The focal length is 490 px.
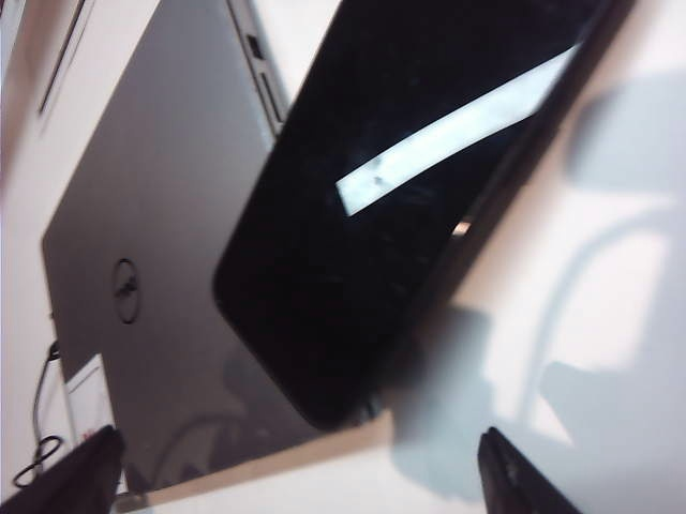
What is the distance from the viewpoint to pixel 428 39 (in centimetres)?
14.6

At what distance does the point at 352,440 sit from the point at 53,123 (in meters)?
0.44

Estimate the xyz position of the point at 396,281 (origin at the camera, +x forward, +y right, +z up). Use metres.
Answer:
(0.143, 0.014, -0.008)

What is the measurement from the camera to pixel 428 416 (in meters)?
0.16

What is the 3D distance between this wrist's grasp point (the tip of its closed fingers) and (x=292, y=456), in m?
0.13

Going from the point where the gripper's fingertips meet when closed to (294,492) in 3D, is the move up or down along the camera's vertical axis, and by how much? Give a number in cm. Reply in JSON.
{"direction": "down", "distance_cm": 6.8}

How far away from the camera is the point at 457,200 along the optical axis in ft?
0.44

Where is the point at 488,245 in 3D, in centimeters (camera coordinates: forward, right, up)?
(14.7, 4.2, 0.3)

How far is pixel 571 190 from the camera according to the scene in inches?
5.10

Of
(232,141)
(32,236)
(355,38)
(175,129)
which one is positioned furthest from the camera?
(32,236)

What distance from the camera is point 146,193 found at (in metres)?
0.27

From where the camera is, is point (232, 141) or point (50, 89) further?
point (50, 89)

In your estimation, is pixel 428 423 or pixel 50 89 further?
pixel 50 89

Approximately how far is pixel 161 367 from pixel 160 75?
0.510 ft

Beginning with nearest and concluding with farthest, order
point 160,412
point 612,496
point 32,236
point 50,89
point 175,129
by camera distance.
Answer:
1. point 612,496
2. point 175,129
3. point 160,412
4. point 50,89
5. point 32,236

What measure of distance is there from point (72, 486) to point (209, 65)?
187 mm

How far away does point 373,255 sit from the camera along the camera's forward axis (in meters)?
0.15

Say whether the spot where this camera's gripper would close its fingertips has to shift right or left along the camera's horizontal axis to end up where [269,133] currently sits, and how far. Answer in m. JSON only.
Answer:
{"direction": "left", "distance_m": 0.023}

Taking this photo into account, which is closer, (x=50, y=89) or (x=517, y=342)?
(x=517, y=342)

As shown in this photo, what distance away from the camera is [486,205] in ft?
0.43

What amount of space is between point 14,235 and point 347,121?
601mm

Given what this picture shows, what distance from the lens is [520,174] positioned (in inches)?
5.49

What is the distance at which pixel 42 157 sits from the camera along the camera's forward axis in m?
0.50

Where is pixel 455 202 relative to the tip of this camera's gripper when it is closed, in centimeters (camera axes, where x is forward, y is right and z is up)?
(3.7, 3.8, 5.2)

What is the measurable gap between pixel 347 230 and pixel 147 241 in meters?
0.16

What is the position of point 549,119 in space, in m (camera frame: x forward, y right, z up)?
(0.127, 0.052, 0.035)

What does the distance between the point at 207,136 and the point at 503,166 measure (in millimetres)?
146
